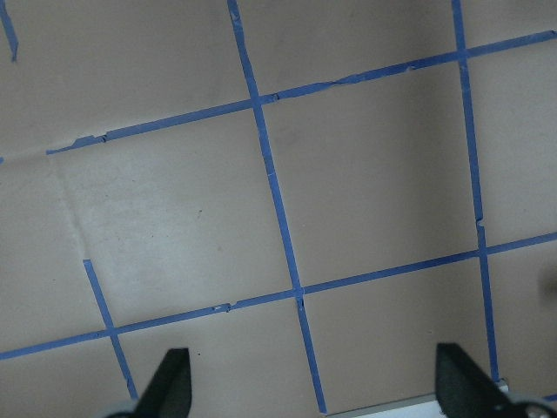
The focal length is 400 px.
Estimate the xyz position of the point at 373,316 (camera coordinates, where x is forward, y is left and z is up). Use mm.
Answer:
(532, -123, -141)

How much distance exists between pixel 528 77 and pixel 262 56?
0.307 metres

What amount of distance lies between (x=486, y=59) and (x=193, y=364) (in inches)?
20.53

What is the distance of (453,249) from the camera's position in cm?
51.2

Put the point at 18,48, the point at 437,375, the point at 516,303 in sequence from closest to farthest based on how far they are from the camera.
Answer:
the point at 437,375, the point at 18,48, the point at 516,303

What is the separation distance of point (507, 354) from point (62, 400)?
612mm

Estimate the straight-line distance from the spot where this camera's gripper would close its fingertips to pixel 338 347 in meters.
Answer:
0.407

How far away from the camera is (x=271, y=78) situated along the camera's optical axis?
45.8 cm

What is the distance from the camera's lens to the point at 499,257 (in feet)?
1.693

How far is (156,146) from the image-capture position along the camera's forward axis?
474 millimetres

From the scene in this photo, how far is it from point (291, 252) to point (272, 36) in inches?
10.03

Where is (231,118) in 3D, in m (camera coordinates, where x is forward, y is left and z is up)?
(0.468, 0.057, 0.104)

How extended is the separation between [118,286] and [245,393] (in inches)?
8.81

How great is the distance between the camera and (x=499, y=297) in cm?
52.9

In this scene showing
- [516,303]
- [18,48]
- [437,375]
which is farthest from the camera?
[516,303]

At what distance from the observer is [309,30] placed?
44.7cm

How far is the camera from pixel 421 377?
0.555m

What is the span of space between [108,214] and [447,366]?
44.6cm

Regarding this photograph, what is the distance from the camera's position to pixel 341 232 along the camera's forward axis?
0.504 m

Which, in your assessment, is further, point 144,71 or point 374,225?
point 374,225

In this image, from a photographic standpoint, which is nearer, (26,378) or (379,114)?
(379,114)

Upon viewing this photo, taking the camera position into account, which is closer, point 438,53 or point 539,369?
point 438,53

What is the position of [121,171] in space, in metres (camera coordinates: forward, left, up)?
(0.480, 0.188, 0.044)

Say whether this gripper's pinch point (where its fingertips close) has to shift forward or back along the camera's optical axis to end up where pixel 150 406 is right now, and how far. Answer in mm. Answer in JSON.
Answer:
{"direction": "back", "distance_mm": 50}

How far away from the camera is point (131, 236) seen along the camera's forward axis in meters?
0.498

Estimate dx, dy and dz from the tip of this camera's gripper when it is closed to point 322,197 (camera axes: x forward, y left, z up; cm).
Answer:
(33.2, -3.9, 7.2)

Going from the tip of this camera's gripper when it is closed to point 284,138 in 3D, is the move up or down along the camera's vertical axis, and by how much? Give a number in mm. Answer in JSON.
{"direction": "up", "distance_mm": 140}
